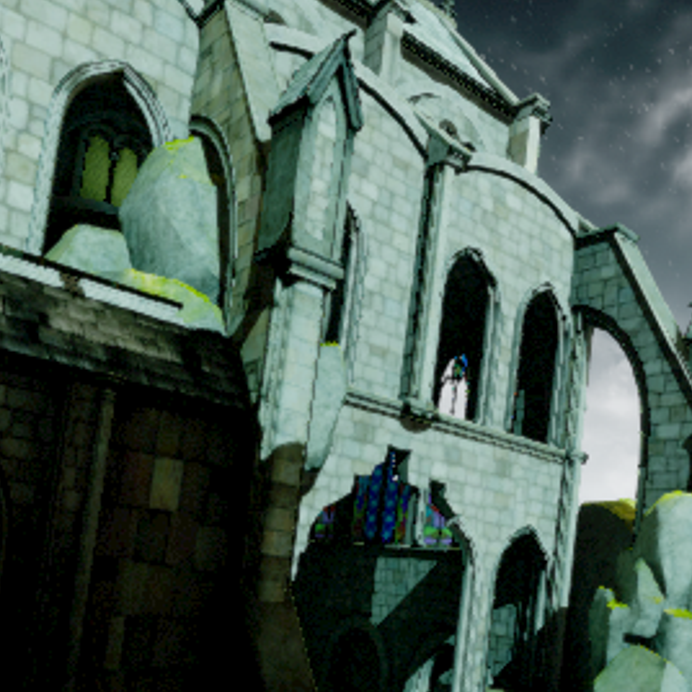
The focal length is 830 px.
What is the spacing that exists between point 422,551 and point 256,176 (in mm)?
15554

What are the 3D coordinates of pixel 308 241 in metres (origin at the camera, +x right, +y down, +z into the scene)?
(-0.48, -1.43, 13.20)

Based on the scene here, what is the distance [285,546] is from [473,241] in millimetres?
12195

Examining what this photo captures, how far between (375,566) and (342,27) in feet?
53.8

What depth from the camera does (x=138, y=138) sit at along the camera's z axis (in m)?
31.6

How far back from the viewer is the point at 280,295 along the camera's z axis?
13.0 meters

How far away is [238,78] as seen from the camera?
1620cm

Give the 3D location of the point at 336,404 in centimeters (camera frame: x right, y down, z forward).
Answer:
(-13, 130, 1742)

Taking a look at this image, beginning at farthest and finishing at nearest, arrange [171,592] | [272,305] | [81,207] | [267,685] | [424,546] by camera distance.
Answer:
1. [81,207]
2. [424,546]
3. [272,305]
4. [171,592]
5. [267,685]

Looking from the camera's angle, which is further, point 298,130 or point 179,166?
point 179,166

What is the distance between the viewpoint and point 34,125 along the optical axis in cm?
1604

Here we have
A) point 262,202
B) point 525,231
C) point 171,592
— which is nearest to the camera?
point 171,592

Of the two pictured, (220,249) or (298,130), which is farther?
(220,249)

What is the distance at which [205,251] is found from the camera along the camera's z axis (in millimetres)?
15391

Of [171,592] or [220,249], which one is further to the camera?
[220,249]

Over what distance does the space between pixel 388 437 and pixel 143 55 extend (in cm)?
880

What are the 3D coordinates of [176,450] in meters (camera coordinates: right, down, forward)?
(-2.38, 1.58, 12.19)

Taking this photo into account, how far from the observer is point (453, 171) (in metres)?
21.1

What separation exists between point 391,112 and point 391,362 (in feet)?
19.1

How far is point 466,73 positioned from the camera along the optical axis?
27.3 metres

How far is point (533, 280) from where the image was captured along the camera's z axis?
23.3 m

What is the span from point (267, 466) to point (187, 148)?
280 inches

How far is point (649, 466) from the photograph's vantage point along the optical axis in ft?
65.9
